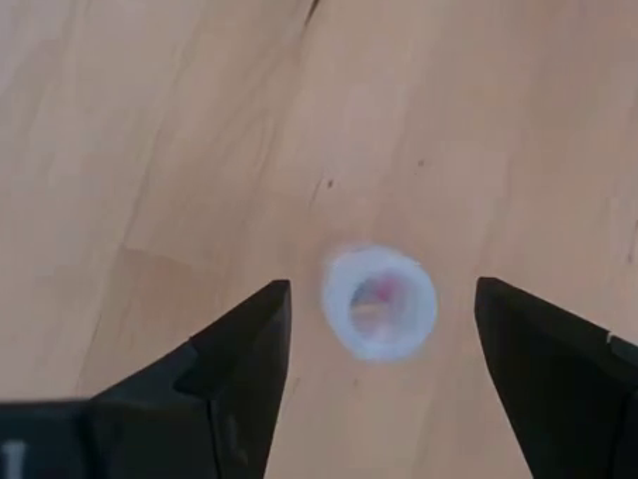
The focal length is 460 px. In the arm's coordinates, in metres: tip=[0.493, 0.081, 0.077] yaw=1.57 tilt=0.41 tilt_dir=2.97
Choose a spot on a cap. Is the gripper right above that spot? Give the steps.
Cap: at (379, 300)
Where the gripper would land: (361, 277)
Offset right in the image ≈ 0.008 m
Offset up in the image ≈ -0.009 m
Image right, in the arm's axes = (cos(yaw), sin(yaw)) = (cos(1.57), sin(1.57)) = (0.001, 1.000)
Image up, in the arm's axes = (-sin(yaw), cos(yaw)) = (-1.000, 0.001)
Move = offset right · image right + offset up · image up = 0.008 · (0.001, 1.000) + (-0.009) · (-1.000, 0.001) = (0.009, 0.008) m
New position = tip + move = (0.493, 0.081) + (0.009, 0.008) = (0.502, 0.089) m
Distance to move = √(0.009² + 0.008²) = 0.012 m
Lined up (within 0.02 m)? 0.012 < 0.02, so yes
